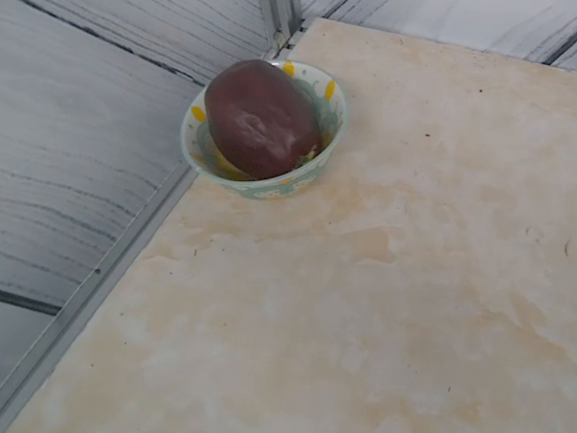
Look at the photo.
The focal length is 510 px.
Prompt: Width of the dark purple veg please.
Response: 0.066 m

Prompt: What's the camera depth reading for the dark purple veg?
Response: 0.341 m

